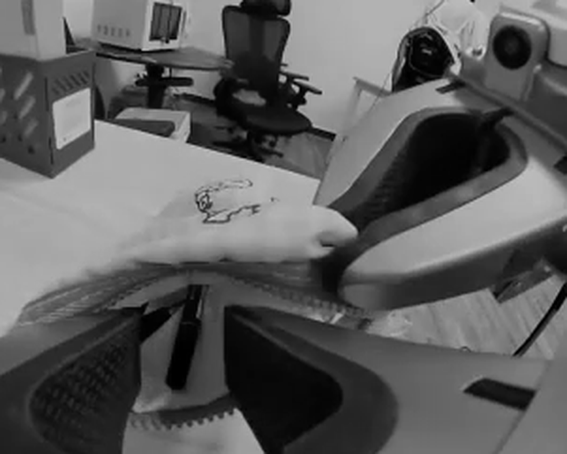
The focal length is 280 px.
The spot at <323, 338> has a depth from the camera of 0.08m.
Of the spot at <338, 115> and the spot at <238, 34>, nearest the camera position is the spot at <238, 34>.
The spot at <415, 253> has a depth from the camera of 0.08m.
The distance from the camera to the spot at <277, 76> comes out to 1.80m.
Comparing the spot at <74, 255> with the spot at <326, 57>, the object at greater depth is the spot at <326, 57>.
